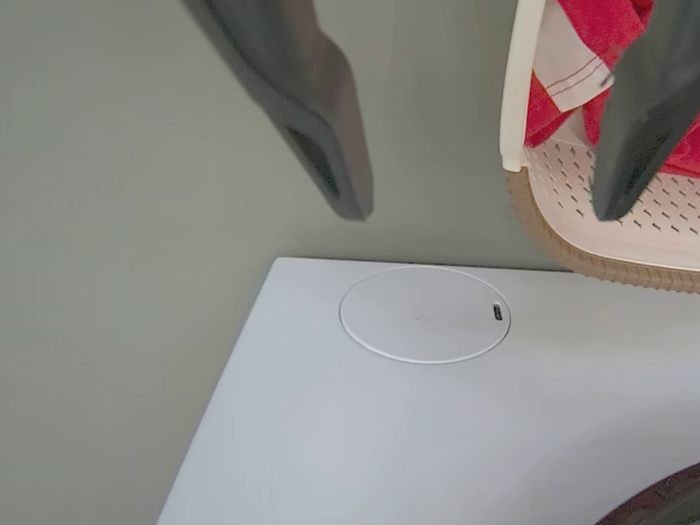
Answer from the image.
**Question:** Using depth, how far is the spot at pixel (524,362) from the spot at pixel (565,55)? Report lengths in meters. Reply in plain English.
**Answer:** The Euclidean distance from the spot at pixel (524,362) to the spot at pixel (565,55) measures 0.173 meters.

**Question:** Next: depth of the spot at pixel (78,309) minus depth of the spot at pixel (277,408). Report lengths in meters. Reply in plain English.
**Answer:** Subtracting the depth of the spot at pixel (277,408) from that of the spot at pixel (78,309) gives 0.207 meters.

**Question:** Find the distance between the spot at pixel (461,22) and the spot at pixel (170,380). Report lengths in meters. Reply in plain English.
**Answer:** The spot at pixel (461,22) and the spot at pixel (170,380) are 0.384 meters apart.

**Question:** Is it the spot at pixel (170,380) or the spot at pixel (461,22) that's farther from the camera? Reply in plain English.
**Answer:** Of the two, the spot at pixel (170,380) and the spot at pixel (461,22), the farther is the spot at pixel (170,380).

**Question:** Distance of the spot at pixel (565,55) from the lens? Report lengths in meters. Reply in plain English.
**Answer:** The z-distance from the camera to the spot at pixel (565,55) is 0.263 meters.

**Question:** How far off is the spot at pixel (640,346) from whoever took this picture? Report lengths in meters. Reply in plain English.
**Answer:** From the look of it, the spot at pixel (640,346) is 0.318 meters from the camera.

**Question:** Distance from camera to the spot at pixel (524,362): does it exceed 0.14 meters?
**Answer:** Yes

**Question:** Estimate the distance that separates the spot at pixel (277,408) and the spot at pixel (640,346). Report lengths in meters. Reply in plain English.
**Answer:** The distance separating the spot at pixel (277,408) and the spot at pixel (640,346) is roughly 0.224 meters.

